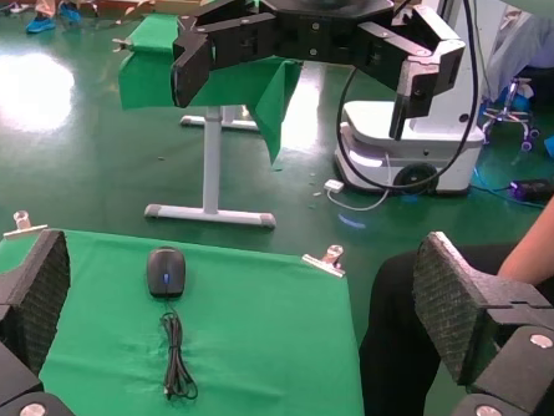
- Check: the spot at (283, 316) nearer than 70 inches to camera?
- yes
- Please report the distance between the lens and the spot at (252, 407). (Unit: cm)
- 66.9 centimetres
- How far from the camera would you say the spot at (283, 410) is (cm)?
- 67.3 centimetres
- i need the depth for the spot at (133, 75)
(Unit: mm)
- 1827 millimetres
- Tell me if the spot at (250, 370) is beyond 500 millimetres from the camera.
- yes
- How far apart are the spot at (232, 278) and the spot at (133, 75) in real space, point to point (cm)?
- 118.8 centimetres
